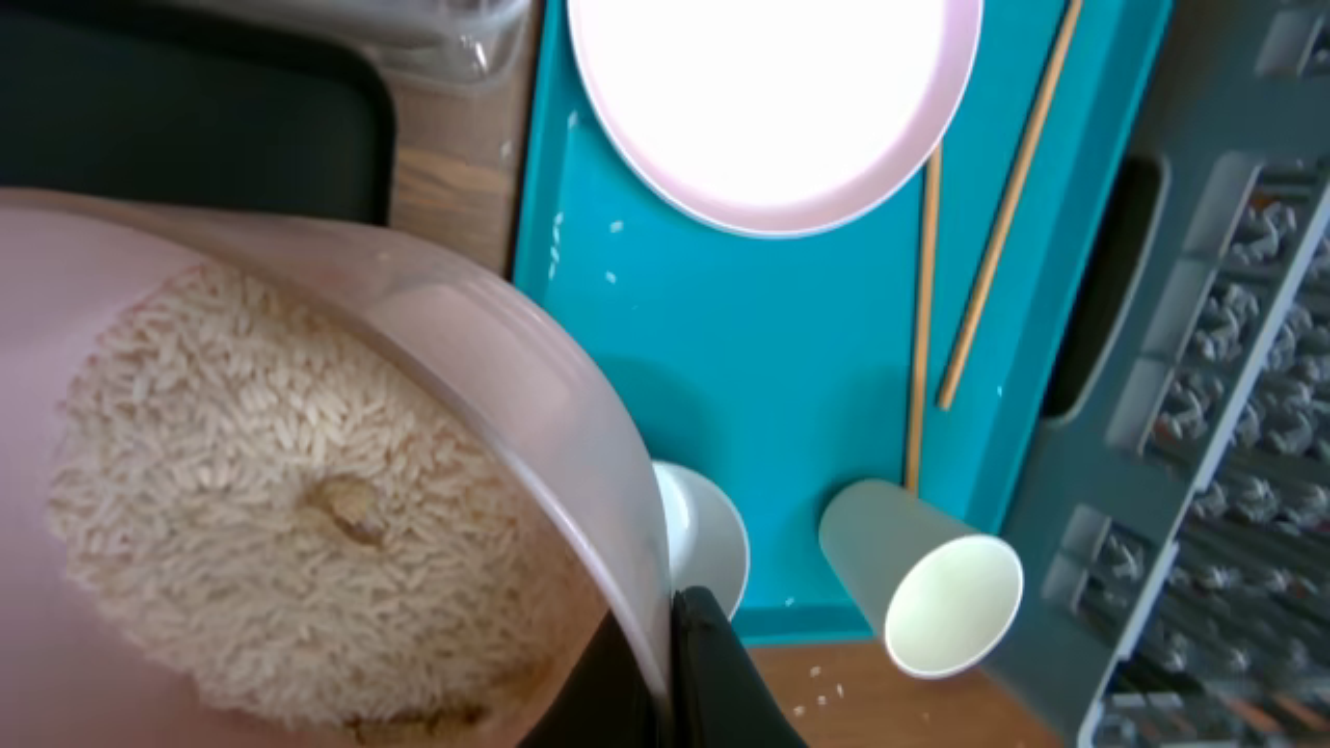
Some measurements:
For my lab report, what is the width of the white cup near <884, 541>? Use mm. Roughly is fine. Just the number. 67
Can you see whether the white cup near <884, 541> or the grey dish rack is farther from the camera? grey dish rack
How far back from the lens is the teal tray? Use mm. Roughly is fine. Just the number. 335
